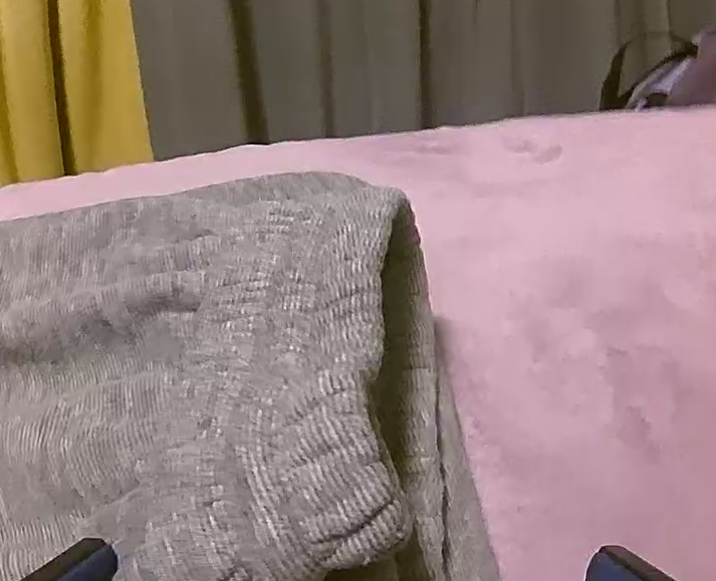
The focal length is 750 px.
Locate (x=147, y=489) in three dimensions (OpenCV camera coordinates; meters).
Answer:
(-0.046, 0.042, 0.155)

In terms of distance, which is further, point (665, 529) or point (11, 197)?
point (11, 197)

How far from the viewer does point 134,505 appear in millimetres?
153

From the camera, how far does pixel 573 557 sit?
19.9 centimetres

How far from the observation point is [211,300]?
0.210 meters

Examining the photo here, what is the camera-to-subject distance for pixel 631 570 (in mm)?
116

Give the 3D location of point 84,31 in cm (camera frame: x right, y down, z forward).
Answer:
(-41.5, -40.8, 106.5)

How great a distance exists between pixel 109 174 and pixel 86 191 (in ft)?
0.110

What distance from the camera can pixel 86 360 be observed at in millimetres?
205

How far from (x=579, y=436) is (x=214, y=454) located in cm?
13.5

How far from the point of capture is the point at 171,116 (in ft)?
3.759

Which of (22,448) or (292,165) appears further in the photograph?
(292,165)

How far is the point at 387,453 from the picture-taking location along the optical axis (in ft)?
0.502

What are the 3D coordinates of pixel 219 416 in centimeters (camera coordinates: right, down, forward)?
(-3.1, 2.8, 16.6)

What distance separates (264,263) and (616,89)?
2.775ft

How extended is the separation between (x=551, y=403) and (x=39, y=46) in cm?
105.7

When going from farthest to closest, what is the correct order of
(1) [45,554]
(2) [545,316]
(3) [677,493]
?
1. (2) [545,316]
2. (3) [677,493]
3. (1) [45,554]

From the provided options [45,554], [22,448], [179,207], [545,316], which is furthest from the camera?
[545,316]

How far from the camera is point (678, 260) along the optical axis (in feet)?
1.078

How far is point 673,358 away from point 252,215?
16.4 centimetres

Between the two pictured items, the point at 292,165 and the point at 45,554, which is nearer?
the point at 45,554

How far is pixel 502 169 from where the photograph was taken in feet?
1.447

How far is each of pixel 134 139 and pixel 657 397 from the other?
1.063m
